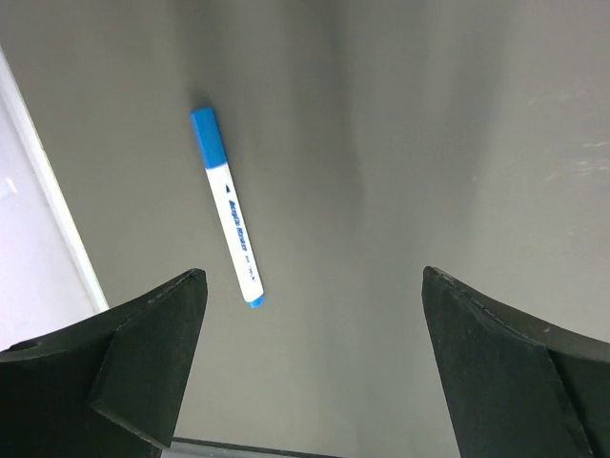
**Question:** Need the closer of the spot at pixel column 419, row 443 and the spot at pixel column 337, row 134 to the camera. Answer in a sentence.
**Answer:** It looks like the spot at pixel column 337, row 134 is nearer.

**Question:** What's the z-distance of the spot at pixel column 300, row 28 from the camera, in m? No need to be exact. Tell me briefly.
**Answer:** 0.17 meters, roughly.

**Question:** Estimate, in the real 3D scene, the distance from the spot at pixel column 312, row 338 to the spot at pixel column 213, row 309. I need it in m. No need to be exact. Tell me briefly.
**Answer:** approx 0.07 meters

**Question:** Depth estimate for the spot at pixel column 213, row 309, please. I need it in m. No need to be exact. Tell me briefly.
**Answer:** Roughly 0.26 meters from the viewpoint.

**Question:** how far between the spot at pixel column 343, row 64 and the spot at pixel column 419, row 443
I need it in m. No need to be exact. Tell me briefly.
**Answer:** approx 0.27 meters

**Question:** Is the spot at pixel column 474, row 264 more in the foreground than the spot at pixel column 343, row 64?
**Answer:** no

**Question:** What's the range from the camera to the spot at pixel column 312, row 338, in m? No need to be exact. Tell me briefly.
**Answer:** Approximately 0.25 meters.

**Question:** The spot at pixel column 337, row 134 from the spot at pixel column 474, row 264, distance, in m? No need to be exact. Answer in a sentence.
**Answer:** I get 0.10 meters.

